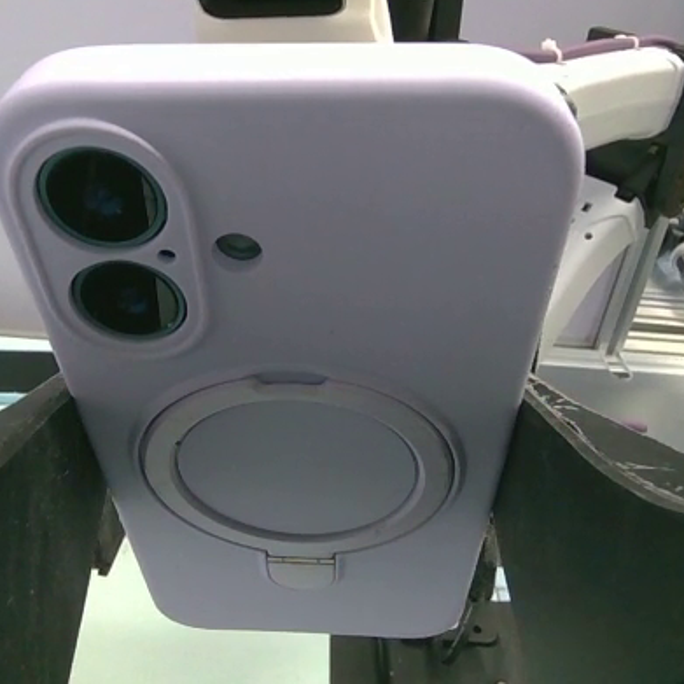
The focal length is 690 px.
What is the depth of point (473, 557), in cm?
14.0
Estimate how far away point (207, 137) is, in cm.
8.4
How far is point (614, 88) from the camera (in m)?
0.406
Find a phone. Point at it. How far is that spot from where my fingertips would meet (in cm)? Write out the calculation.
Where the fingertips would meet: pixel (298, 351), depth ~ 14.9 cm
Phone: pixel (287, 251), depth ~ 9.4 cm
Ahead = object depth - fingertip depth = 9.4 - 14.9 = -5.5 cm
Right of the fingertips ~ -0.1 cm
Down from the fingertips ~ -2.0 cm
Distance = sqrt(ahead**2 + right**2 + down**2) = sqrt((-5.5)**2 + (-0.1)**2 + (-2.0)**2) = 5.9 cm
